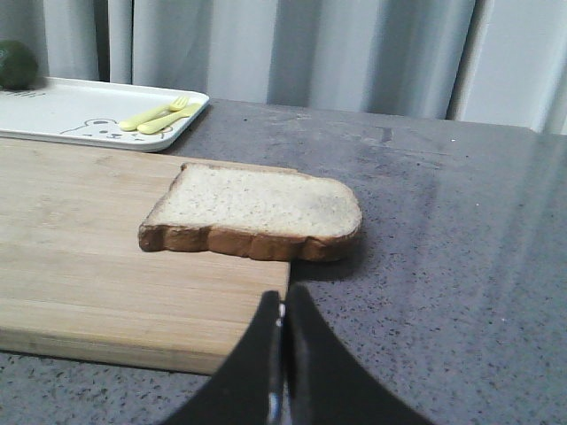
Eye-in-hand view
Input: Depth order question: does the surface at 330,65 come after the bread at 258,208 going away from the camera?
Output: yes
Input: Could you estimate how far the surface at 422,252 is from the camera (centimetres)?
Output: 32.5 cm
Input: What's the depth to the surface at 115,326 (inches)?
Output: 8.1 in
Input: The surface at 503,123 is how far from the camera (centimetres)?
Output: 72.1 cm
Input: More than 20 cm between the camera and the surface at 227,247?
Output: yes
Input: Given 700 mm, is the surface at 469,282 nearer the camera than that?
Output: yes
